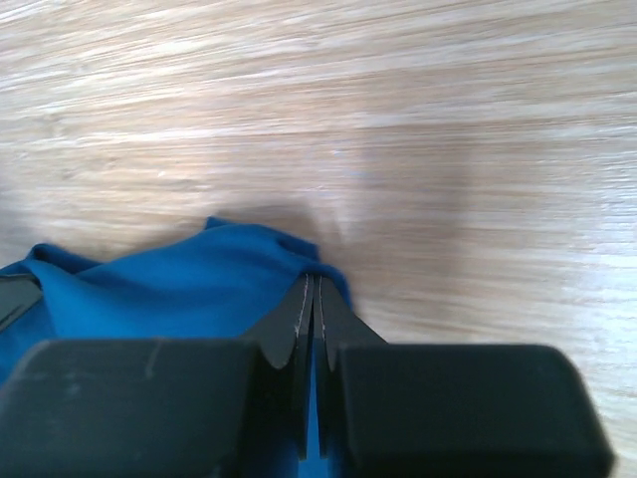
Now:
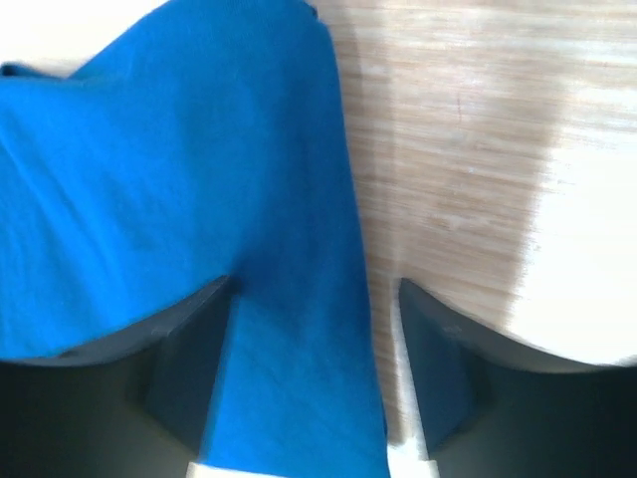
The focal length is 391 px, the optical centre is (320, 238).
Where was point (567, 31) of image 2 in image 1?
[449, 206]
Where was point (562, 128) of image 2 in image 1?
[467, 281]
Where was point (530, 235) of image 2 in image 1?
hidden
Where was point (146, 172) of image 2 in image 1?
hidden
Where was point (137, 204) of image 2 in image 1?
hidden
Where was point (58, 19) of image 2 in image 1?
[50, 208]
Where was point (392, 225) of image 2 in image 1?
hidden
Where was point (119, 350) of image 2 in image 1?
on the gripper
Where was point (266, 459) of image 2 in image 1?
out of view
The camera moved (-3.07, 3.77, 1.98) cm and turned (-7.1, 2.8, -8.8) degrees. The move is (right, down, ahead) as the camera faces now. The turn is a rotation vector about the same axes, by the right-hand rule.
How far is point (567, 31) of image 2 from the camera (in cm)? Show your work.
Match in image 1: (449, 206)
Lens distortion: small
Without the rotation = (449, 206) rotated by (7.1, -2.8, 8.8) degrees = (437, 176)
Shift in y = 176 - 31 = 145 px
Pixels from centre = 176 - 238 = -62 px
Depth = (focal length × move down - pixels from centre × move ahead) / shift = (391 × 3.77 - (-62) × 1.98) / 145 = (1474.07 - (-122.76)) / 145 = 1596.83 / 145 = 11.0 cm
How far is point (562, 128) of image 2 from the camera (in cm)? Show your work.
Match in image 1: (467, 281)
Lens distortion: small
Without the rotation = (467, 281) rotated by (7.1, -2.8, 8.8) degrees = (440, 252)
Shift in y = 252 - 128 = 124 px
Pixels from centre = 252 - 238 = 14 px
Depth = (focal length × move down - pixels from centre × move ahead) / shift = (391 × 3.77 - 14 × 1.98) / 124 = (1474.07 - 27.72) / 124 = 1446.35 / 124 = 11.7 cm
